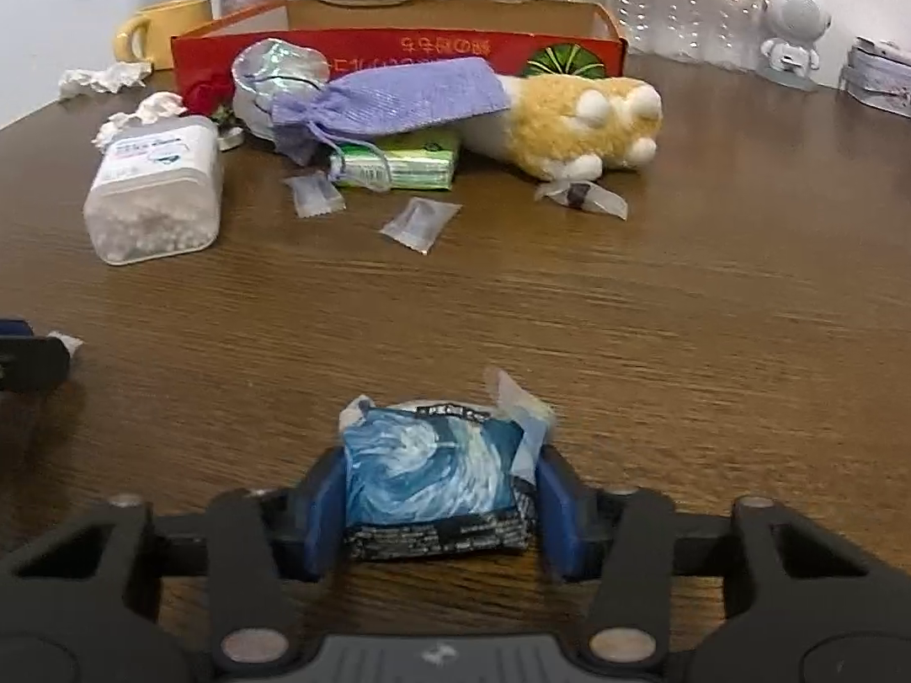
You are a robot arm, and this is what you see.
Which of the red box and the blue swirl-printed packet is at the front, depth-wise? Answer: The blue swirl-printed packet
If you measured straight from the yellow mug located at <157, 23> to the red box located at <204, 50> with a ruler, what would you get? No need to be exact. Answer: 31cm
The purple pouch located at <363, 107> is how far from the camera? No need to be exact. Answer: 33cm
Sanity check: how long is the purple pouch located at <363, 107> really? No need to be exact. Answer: 13cm
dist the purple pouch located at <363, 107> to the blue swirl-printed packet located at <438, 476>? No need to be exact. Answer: 26cm
